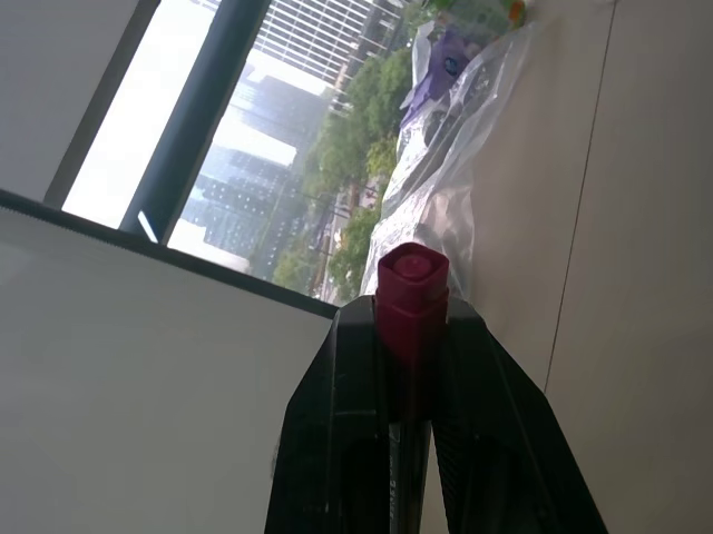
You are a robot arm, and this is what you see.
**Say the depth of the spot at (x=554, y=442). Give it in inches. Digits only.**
2.4

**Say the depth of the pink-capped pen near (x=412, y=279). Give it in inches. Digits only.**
2.7

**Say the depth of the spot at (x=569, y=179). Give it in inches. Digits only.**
12.4

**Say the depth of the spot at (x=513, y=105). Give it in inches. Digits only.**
17.5

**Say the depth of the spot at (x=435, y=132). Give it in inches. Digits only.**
19.7

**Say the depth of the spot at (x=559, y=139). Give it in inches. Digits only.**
13.6

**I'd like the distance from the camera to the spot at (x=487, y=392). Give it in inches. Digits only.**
2.6

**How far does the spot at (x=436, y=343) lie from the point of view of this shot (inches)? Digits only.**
2.9

